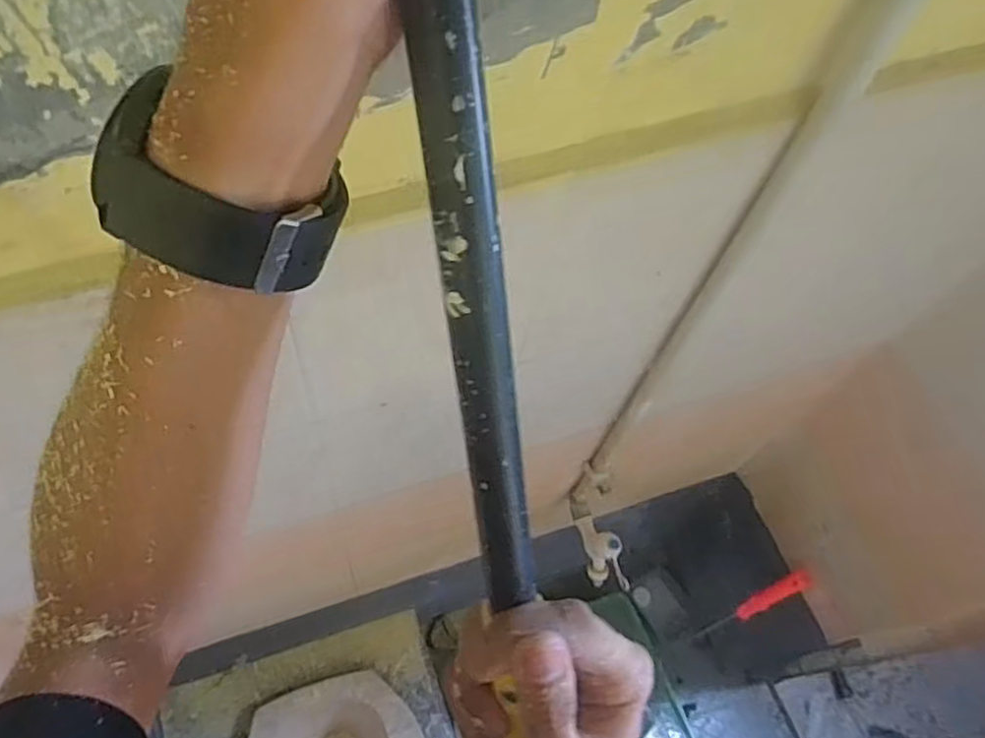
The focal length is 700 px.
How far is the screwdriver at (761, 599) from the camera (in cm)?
139.6
